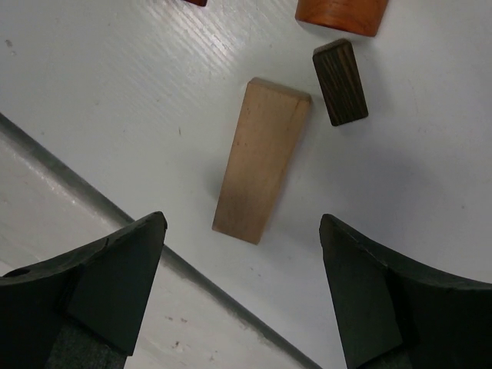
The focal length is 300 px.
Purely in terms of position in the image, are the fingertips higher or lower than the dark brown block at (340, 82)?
In the image, the fingertips appear lower than the dark brown block at (340, 82).
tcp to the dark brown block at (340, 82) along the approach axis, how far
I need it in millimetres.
About 25 millimetres.
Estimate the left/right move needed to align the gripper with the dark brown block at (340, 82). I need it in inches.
Maybe 1.6 inches to the right.
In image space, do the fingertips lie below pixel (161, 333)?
No.
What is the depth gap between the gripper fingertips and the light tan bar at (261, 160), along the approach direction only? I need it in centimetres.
Approx. 2.7 centimetres.
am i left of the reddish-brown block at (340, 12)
yes
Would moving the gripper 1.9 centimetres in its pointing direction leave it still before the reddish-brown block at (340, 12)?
yes
